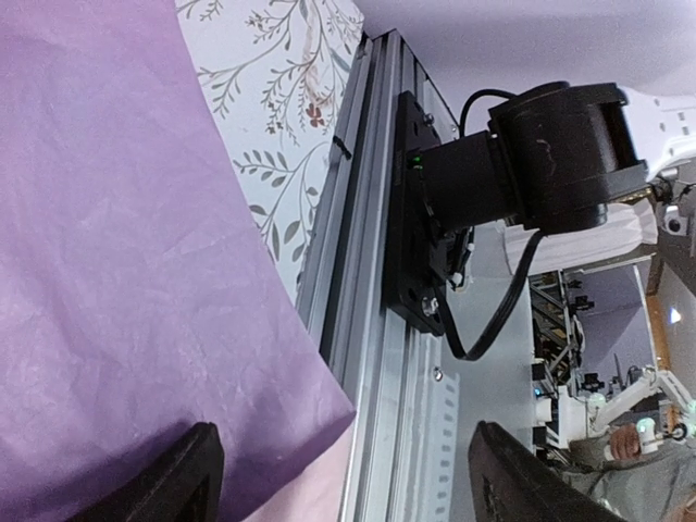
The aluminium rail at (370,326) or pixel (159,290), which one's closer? Pixel (159,290).
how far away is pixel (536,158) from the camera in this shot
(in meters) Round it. 0.18 m.
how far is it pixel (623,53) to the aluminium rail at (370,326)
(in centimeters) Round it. 46 cm.
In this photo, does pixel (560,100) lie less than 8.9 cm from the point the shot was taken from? No.
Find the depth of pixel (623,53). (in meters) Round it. 0.32 m.
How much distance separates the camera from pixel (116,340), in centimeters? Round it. 8 cm.
